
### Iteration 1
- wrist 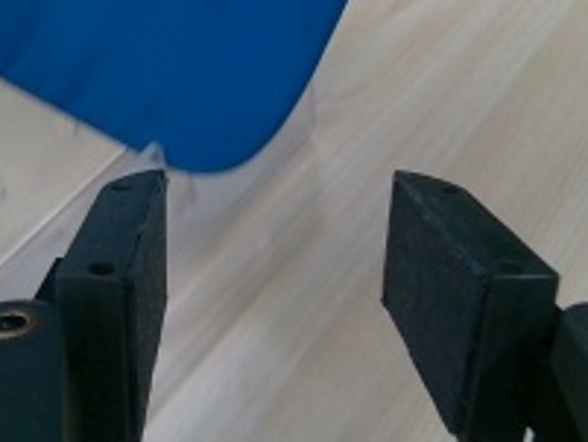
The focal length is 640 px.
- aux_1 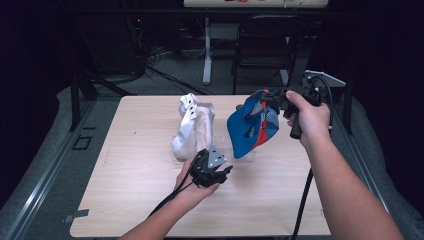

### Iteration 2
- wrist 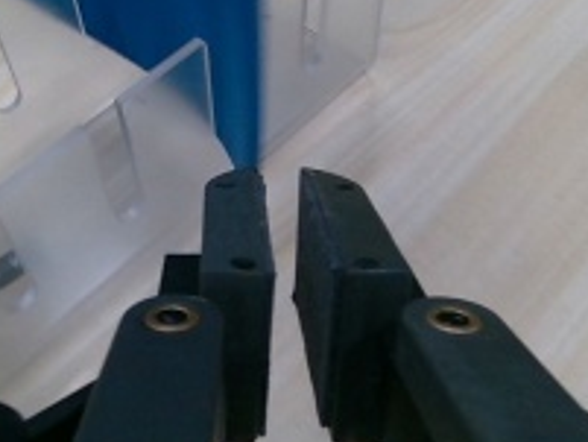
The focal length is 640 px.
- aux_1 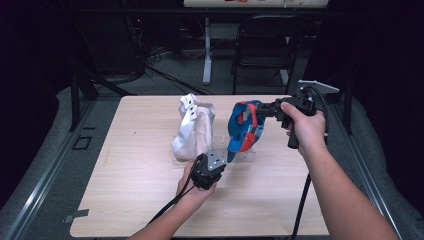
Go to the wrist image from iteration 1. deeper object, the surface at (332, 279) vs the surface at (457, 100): The surface at (457, 100)
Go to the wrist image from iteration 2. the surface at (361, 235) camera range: 0.092m
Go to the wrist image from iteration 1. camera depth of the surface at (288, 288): 0.240m
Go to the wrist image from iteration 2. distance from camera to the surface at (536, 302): 0.196m
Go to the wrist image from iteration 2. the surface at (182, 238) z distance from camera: 0.208m
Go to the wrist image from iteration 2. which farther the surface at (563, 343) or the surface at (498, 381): The surface at (563, 343)
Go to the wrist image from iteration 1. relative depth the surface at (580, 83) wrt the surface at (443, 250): 0.200m
